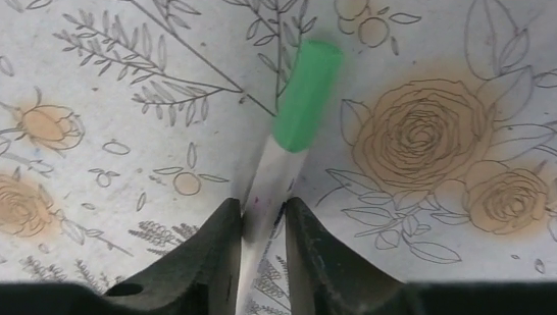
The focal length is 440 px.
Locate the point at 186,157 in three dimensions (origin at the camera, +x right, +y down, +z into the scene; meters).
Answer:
(-0.030, 0.000, 0.142)

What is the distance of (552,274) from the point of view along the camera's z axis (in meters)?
0.17

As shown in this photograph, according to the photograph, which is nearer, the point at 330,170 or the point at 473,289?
the point at 473,289

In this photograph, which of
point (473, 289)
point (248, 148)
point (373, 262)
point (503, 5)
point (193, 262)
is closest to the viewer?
point (473, 289)

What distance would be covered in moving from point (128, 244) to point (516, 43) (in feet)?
0.47

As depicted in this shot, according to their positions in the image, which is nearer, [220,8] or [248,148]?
[220,8]

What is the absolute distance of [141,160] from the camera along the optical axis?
0.14m

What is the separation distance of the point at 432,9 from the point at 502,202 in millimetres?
72

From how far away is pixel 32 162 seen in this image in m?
0.14

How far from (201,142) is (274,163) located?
0.96 inches

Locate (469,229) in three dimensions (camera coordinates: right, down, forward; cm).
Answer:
(6.7, 2.5, 15.7)

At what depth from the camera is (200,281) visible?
0.08 meters

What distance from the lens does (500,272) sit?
167 millimetres

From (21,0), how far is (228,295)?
0.316ft

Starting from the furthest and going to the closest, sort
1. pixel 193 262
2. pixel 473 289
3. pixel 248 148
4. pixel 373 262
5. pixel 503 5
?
1. pixel 373 262
2. pixel 248 148
3. pixel 503 5
4. pixel 193 262
5. pixel 473 289

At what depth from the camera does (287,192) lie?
0.477 feet

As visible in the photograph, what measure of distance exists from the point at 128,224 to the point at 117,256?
0.055 feet

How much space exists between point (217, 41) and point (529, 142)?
0.10m

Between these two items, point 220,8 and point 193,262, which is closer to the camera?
point 193,262

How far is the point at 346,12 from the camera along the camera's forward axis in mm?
119

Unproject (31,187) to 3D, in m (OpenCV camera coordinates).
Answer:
(-0.085, 0.010, 0.149)

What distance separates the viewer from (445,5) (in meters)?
0.12

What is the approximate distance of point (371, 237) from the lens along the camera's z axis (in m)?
0.16
